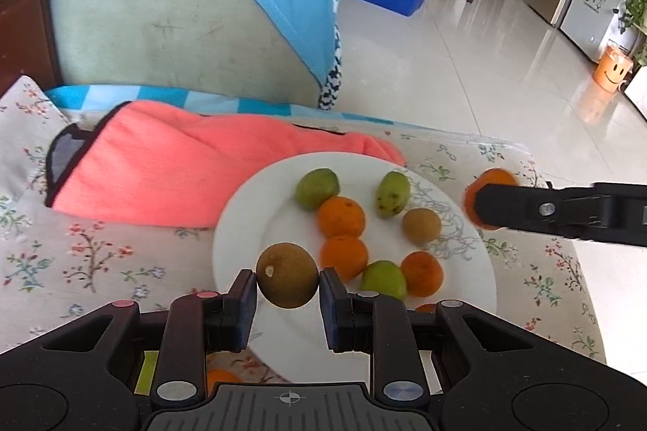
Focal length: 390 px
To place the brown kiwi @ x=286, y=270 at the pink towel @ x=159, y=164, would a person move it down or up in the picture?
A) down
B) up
B) up
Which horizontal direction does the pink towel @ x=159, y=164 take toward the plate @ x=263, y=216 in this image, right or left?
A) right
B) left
A) right
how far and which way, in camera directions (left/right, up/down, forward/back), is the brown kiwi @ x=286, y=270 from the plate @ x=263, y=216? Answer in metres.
0.018 m to the right, 0.009 m down, 0.135 m back
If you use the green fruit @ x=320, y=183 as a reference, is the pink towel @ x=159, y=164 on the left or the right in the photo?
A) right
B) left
B) left
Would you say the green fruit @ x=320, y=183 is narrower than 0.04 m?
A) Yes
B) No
A) Yes
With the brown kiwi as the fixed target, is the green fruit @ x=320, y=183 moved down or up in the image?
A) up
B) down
B) down
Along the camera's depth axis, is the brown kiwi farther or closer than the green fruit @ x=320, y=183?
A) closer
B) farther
A) closer
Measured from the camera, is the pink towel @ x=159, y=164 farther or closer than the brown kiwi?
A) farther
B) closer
A) farther
